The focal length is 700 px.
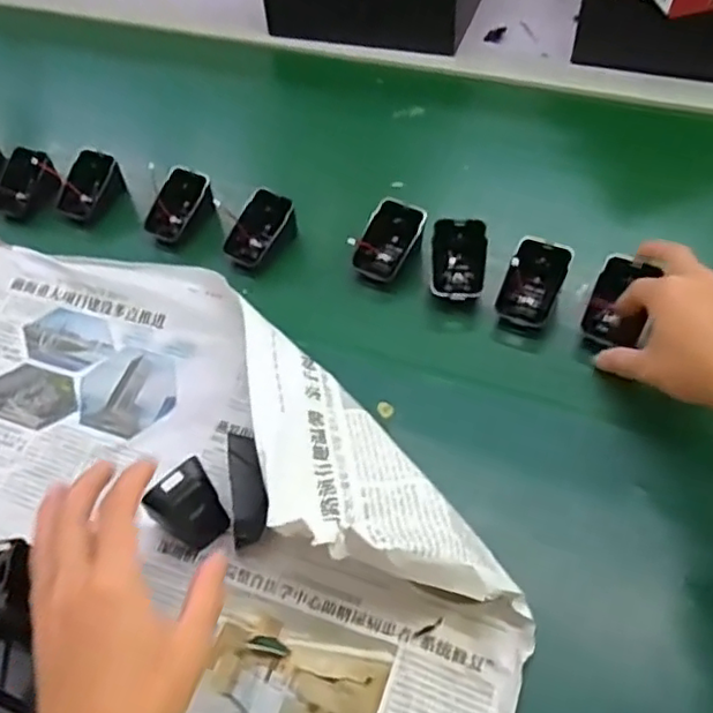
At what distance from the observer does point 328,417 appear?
1.477 ft

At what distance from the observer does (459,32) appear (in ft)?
2.69

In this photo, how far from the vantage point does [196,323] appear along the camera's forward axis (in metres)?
0.55

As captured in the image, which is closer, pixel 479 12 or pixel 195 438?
pixel 195 438

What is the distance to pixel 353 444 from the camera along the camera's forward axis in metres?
0.44

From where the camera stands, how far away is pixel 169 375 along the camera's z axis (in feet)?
1.76

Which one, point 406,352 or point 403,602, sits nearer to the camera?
point 403,602

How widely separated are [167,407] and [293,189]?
62.9 cm

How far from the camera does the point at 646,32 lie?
0.70m

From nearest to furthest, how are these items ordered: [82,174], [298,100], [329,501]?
[329,501]
[82,174]
[298,100]

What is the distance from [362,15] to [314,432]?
525mm

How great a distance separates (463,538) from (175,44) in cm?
84.6

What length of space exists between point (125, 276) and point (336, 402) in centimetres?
23.1

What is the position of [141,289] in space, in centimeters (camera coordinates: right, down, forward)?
(-17.4, -5.5, 56.4)

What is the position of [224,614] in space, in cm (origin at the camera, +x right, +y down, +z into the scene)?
(-8.2, 16.0, 43.1)

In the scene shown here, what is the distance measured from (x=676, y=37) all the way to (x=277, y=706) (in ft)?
2.31

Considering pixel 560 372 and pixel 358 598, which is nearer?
pixel 358 598

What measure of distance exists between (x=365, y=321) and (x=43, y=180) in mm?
350

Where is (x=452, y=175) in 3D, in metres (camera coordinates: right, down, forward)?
(0.127, -0.239, 0.918)

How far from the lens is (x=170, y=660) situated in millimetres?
323

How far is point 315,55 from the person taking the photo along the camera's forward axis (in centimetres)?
82.7

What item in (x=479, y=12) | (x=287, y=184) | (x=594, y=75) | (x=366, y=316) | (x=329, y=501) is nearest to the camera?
(x=329, y=501)

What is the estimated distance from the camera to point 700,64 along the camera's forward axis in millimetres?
707
